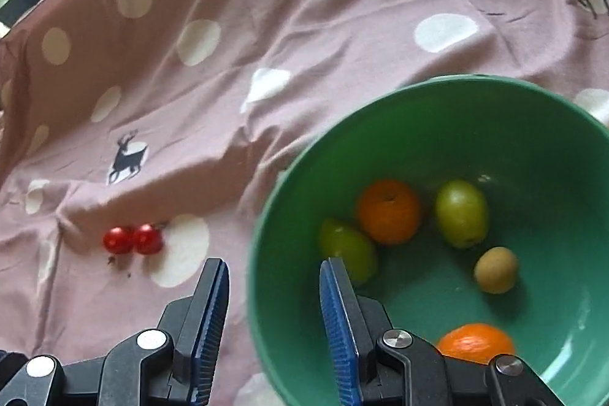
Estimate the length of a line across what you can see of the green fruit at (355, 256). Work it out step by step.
Real size: about 4.4 cm
Edges: (320, 226), (375, 273)
Apparent size = sqrt((375 - 320)^2 + (273 - 226)^2) = 72 px
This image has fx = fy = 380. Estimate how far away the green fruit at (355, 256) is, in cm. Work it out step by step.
Distance from the camera = focal length * real size / apparent size = 380 * 4.4 / 72 = 23.2 cm
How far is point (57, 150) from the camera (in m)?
0.549
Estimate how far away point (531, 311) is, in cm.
16.9
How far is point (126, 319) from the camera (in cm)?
29.7
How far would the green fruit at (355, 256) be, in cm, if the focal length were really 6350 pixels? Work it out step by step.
Distance from the camera = focal length * real size / apparent size = 6350 * 4.4 / 72 = 388.1 cm
